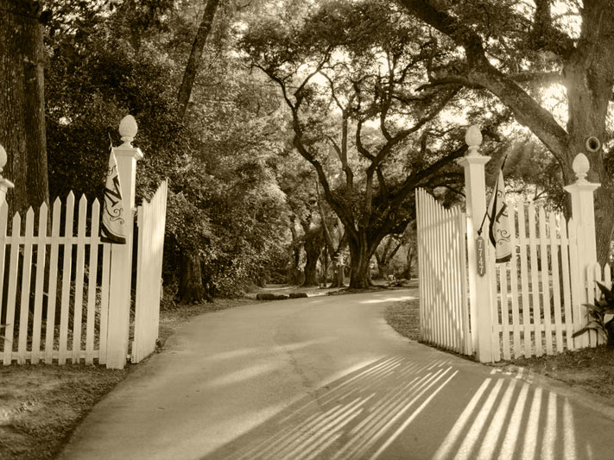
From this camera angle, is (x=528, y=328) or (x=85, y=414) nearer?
(x=85, y=414)

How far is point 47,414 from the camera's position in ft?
16.3

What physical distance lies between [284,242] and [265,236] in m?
5.80

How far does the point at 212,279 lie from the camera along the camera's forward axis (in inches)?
903

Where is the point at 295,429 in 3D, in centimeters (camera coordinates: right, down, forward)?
(-9, 160, 460)

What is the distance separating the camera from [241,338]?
966cm

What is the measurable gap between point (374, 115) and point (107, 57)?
1600 cm

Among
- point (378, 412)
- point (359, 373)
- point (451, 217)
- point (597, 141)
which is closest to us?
point (378, 412)

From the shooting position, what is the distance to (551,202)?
28.6 meters

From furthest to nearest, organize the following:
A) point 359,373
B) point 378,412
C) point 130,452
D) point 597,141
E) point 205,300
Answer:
1. point 205,300
2. point 597,141
3. point 359,373
4. point 378,412
5. point 130,452

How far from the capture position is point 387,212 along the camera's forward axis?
30686 millimetres

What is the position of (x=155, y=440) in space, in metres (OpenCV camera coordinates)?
(-1.16, 1.61, 4.39)

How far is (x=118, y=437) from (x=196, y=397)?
48.2 inches

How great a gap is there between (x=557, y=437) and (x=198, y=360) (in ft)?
15.1

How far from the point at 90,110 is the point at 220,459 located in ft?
33.3

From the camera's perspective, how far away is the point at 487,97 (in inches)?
900

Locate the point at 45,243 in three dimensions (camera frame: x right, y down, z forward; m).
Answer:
(-3.21, 0.17, 7.03)

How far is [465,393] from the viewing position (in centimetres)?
576

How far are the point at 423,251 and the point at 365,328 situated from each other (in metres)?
2.40

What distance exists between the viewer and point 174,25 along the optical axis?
19.3 m

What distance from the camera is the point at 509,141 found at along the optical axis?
2808 centimetres

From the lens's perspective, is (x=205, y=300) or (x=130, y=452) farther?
(x=205, y=300)

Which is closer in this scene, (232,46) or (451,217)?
(451,217)
